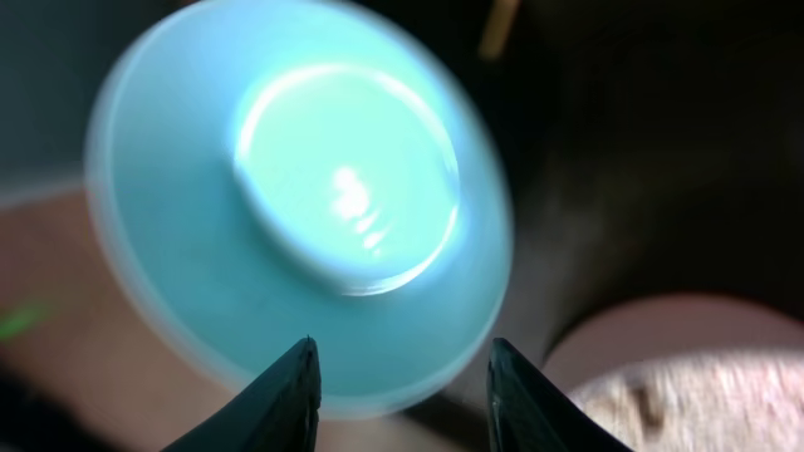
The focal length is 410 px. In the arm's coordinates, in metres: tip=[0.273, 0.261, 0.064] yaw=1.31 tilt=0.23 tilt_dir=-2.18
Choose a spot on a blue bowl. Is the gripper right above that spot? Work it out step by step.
Blue bowl: pixel (224, 294)
Spot straight below the gripper: (436, 258)
Error right in the image ≈ -0.077 m
Error up in the image ≈ -0.013 m
Image right, in the arm's axes = (cos(yaw), sin(yaw)) = (cos(1.31), sin(1.31)) = (0.258, 0.966)
Image up, in the arm's axes = (-sin(yaw), cos(yaw)) = (-0.966, 0.258)
Move = error right × image right + error up × image up = -0.077 × (0.258, 0.966) + (-0.013) × (-0.966, 0.258) = (-0.007, -0.078) m
New position = tip + move = (0.273, 0.261) + (-0.007, -0.078) = (0.266, 0.183) m
Distance to move = √((-0.007)² + (-0.078)²) = 0.078 m
Lined up (within 0.02 m)? 0.078 ≥ 0.02, so no
